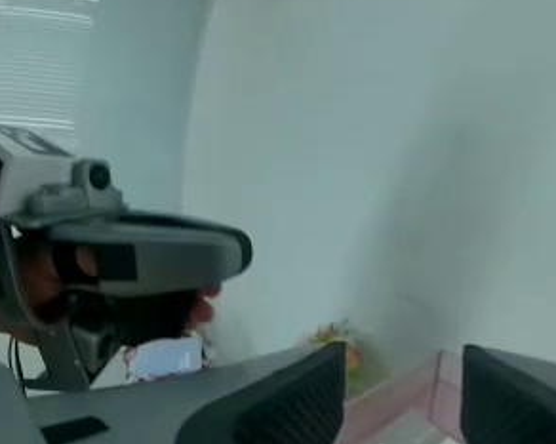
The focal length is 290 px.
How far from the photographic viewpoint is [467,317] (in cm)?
36.0

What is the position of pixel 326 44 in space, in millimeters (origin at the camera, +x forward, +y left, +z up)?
(748, -107, 506)

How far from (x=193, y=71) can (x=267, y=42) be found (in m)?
0.38

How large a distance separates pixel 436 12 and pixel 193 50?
3.851 ft

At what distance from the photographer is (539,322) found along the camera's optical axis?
0.846 ft

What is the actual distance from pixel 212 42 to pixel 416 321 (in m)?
1.40

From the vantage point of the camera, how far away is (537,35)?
24.3cm

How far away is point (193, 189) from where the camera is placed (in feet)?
4.43

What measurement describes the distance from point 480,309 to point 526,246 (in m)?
0.12

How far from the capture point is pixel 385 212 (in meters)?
0.53

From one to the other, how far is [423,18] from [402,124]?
0.743ft

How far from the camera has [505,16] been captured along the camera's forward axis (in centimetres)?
28.5

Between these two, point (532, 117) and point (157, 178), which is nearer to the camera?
point (532, 117)

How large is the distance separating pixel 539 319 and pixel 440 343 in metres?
0.17

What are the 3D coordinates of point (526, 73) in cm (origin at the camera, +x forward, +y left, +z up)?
(26.7, -32.5, 21.5)

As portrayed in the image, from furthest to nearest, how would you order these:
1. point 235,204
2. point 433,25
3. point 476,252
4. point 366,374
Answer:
point 235,204 > point 366,374 > point 433,25 > point 476,252

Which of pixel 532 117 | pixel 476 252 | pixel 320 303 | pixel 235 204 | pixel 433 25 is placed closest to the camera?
pixel 532 117

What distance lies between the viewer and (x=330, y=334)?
61.3 centimetres

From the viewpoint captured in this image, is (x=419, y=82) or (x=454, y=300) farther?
(x=419, y=82)

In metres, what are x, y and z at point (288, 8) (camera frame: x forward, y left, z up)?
(1.013, 0.018, 0.831)

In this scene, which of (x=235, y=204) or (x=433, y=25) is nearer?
(x=433, y=25)

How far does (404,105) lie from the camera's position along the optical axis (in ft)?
1.58

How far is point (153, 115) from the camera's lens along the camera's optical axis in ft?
4.22
